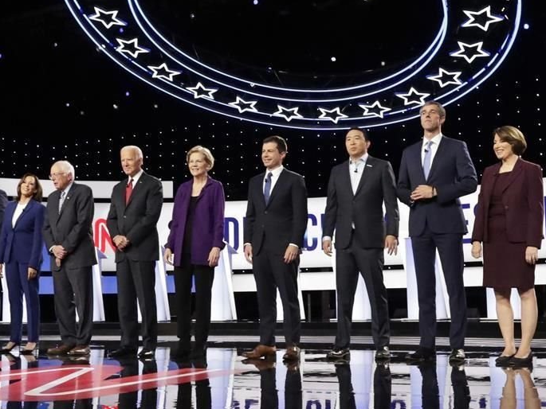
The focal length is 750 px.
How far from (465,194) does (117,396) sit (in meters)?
2.38

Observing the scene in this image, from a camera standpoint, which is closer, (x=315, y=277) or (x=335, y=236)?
(x=335, y=236)

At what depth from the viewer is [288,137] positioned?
13079 mm

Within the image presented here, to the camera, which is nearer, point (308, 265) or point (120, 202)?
point (120, 202)

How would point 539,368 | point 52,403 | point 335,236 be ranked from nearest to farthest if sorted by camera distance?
point 52,403
point 539,368
point 335,236

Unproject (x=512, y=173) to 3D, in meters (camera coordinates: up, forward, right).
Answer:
(0.18, 4.35, 1.38)

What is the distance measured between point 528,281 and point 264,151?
1.86 meters

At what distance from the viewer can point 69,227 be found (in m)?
5.45

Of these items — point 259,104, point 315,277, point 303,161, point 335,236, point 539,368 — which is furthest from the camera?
point 303,161

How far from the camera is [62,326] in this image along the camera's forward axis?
215 inches

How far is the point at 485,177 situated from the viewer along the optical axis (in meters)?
4.49

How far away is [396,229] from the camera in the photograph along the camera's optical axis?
4681 millimetres

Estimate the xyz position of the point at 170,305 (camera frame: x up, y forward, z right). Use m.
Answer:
(-1.54, 11.45, -1.57)

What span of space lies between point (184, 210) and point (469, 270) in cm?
436

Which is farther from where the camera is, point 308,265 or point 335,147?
point 335,147

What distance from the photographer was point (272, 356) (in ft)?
15.7

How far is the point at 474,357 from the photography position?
4745 mm

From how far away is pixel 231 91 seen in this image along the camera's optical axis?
417 inches

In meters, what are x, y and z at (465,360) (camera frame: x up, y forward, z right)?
(-0.94, 4.50, 1.16)

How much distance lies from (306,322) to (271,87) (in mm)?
3872

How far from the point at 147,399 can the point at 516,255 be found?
2350 mm

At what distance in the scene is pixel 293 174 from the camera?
4894 millimetres

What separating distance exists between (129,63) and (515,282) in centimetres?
638
